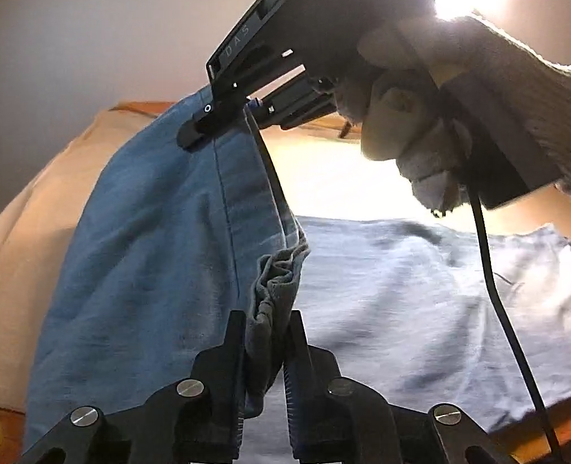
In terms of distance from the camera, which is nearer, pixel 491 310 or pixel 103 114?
pixel 491 310

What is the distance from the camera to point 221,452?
0.06m

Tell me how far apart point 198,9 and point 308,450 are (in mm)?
679

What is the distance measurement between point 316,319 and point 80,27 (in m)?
0.69

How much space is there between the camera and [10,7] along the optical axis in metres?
0.43

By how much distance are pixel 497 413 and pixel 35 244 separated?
1.191 feet

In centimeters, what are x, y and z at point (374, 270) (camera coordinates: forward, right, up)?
(26.6, 7.0, -3.0)

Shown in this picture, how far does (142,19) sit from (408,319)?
65.6 centimetres

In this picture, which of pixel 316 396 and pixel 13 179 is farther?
pixel 13 179

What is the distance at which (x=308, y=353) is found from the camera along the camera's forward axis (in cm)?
9.3

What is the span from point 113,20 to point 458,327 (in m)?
0.72

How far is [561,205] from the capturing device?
0.53 metres

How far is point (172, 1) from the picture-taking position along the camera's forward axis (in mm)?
518

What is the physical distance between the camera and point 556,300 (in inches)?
10.63

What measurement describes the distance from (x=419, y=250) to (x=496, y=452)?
10.19 inches

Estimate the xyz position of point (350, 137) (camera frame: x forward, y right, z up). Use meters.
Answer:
(0.527, 0.103, 0.149)

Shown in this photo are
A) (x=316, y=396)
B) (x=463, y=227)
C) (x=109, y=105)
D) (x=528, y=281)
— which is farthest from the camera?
(x=109, y=105)

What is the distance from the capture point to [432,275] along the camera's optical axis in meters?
0.27

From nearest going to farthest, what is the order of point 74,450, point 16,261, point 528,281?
point 74,450, point 16,261, point 528,281

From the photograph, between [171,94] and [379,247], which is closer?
[379,247]

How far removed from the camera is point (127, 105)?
0.53 metres

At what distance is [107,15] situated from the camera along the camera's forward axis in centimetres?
50.8

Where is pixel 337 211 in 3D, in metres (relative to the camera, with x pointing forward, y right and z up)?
(0.330, 0.050, 0.019)
